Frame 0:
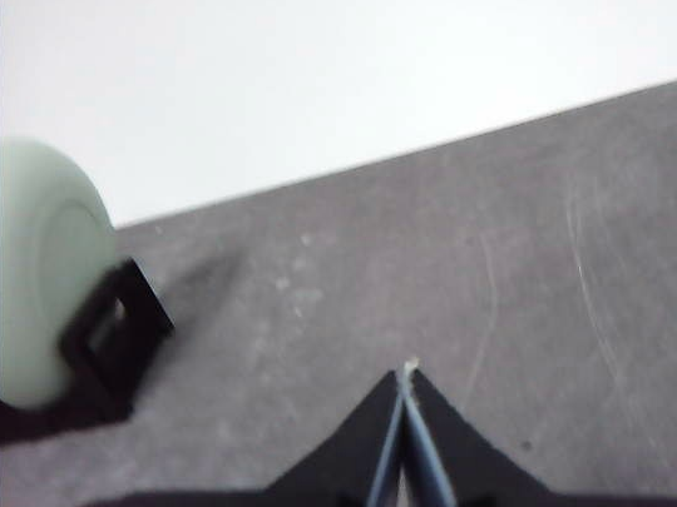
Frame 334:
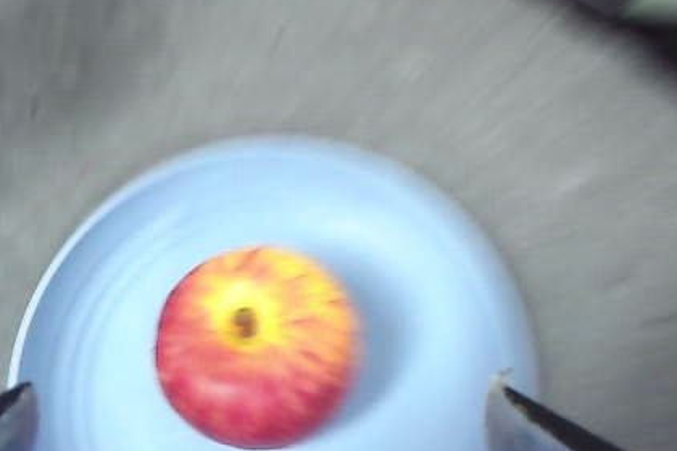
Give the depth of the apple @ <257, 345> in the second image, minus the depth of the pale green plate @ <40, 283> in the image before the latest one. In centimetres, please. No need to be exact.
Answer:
-14 cm
